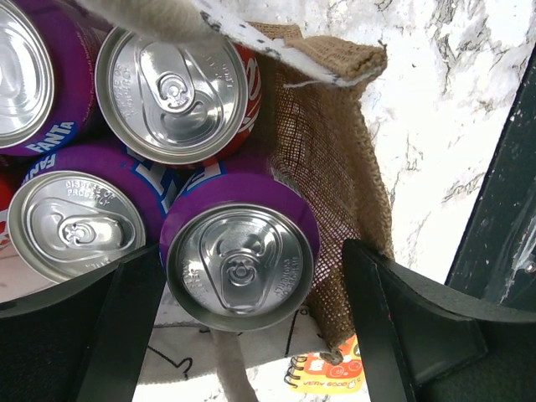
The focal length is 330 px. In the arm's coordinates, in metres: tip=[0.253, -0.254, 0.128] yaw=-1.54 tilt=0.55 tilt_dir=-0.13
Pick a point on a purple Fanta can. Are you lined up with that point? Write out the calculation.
Purple Fanta can: pixel (240, 243)
Where the gripper would land: (255, 246)
Offset right in the picture ≈ -0.006 m
Offset up in the picture ≈ 0.017 m
Picture right, in the arm's axes = (cos(yaw), sin(yaw)) = (cos(-1.54), sin(-1.54)) = (0.031, -1.000)
Picture up, in the arm's axes = (-sin(yaw), cos(yaw)) = (1.000, 0.031)
Move = offset right × picture right + offset up × picture up = -0.006 × (0.031, -1.000) + 0.017 × (1.000, 0.031) = (0.017, 0.007) m
Target = tip + move = (0.253, -0.254) + (0.017, 0.007) = (0.270, -0.247) m
Length of the move = √(0.017² + 0.007²) = 0.018 m
Lined up (within 0.02 m)? 0.018 < 0.02, so yes
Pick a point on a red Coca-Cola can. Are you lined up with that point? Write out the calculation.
Red Coca-Cola can: pixel (181, 104)
Where the gripper would land: (255, 246)
Offset right in the picture ≈ -0.027 m
Offset up in the picture ≈ 0.062 m
Picture right, in the arm's axes = (cos(yaw), sin(yaw)) = (cos(-1.54), sin(-1.54)) = (0.031, -1.000)
Picture up, in the arm's axes = (-sin(yaw), cos(yaw)) = (1.000, 0.031)
Move = offset right × picture right + offset up × picture up = -0.027 × (0.031, -1.000) + 0.062 × (1.000, 0.031) = (0.061, 0.029) m
Target = tip + move = (0.253, -0.254) + (0.061, 0.029) = (0.314, -0.225) m
Length of the move = √(0.061² + 0.029²) = 0.068 m
Lined up (within 0.02 m)? 0.068 ≥ 0.02, so no
